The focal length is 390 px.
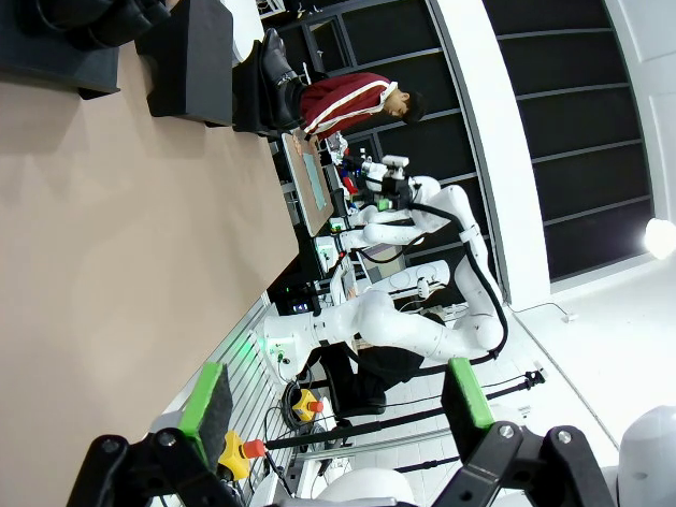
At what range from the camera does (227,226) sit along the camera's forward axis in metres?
0.757

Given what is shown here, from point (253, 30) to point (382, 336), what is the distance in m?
1.270

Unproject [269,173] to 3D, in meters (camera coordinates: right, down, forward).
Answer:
(-0.209, -0.244, 1.158)

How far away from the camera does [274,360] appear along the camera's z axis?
3.553 ft

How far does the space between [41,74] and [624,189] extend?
5.236 meters

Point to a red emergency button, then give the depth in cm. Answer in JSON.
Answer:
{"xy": [306, 405], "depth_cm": 115.2}

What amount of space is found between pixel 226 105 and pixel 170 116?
0.422 ft

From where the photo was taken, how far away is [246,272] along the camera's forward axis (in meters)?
0.800

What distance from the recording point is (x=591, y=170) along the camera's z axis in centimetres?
386.9

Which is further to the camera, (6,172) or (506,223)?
(506,223)

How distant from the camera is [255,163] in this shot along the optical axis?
103.9cm

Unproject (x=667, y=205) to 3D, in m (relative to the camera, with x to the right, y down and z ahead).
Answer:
(3.923, -0.592, 3.418)

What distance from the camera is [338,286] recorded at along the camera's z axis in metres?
2.479

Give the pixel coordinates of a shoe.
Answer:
(278,63)

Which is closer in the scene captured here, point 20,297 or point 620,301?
point 20,297

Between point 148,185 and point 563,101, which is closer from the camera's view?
point 148,185

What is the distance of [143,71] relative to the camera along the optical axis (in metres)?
0.530

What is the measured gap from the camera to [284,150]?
6.642 ft

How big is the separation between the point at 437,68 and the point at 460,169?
125.9cm
